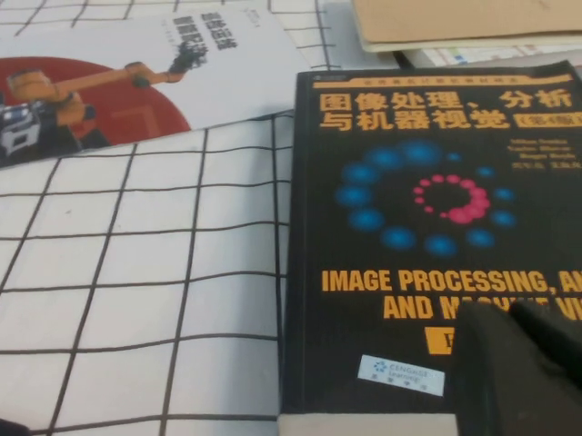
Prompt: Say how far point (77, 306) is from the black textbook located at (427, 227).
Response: They're about 18.0 centimetres apart.

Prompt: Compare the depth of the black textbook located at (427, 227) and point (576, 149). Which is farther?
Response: Point (576, 149), by depth.

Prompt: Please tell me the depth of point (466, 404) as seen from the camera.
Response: 7.4 centimetres or so.

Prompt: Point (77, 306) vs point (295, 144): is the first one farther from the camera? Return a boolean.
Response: False

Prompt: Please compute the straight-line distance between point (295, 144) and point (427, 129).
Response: Straight line: 8.1 centimetres.

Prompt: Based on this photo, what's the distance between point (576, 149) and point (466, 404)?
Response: Looks like 28.6 centimetres.

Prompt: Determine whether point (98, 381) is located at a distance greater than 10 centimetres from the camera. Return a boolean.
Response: True

